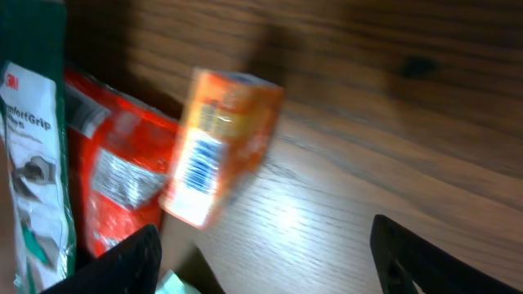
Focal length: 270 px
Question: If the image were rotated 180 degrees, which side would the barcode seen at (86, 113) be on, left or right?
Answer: right

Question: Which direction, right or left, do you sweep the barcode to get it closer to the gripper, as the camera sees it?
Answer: right

